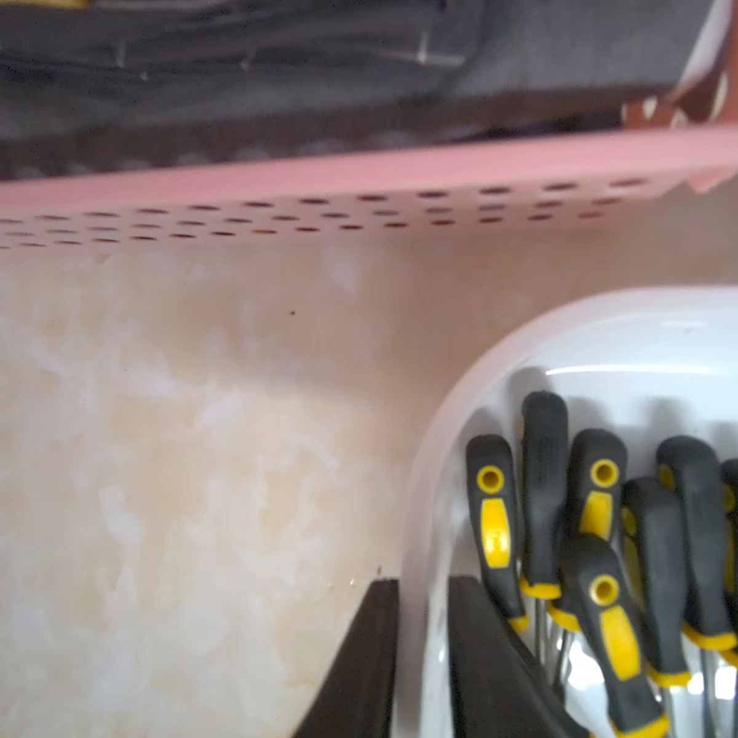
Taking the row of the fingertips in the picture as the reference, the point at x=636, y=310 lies above it.
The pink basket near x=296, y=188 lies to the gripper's left.
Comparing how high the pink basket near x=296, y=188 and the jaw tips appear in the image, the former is higher.
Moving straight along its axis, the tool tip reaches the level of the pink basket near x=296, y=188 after 2 cm.
